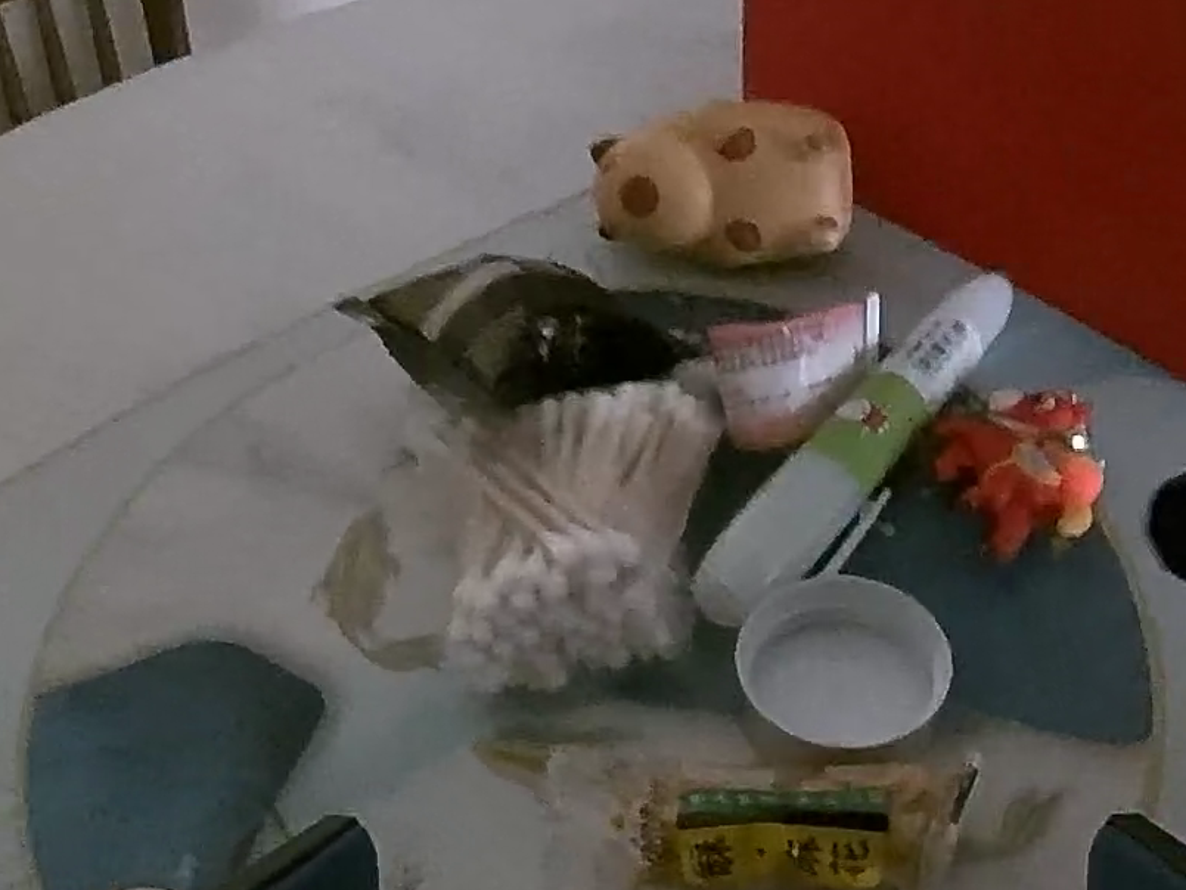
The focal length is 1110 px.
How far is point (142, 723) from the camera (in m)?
0.208
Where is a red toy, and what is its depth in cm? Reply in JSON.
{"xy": [1021, 473], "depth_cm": 23.9}
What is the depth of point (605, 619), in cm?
20.8
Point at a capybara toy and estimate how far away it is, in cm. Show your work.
Position in the image: (726, 185)
Opposite edges: (590, 193), (852, 178)
Apparent size = sqrt((852 - 590)^2 + (193 - 178)^2) = 262 px
True size: about 7.5 cm
Distance from the camera = focal length * true size / apparent size = 1110 * 7.5 / 262 = 31.8 cm
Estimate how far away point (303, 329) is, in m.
0.307
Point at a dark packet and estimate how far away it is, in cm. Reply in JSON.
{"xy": [512, 332], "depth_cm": 24.6}
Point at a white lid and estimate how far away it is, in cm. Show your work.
Position in the image: (844, 664)
Opposite edges: (737, 642), (951, 685)
Apparent size = sqrt((951 - 737)^2 + (685 - 642)^2) = 218 px
True size: about 4.1 cm
Distance from the camera = focal length * true size / apparent size = 1110 * 4.1 / 218 = 20.9 cm
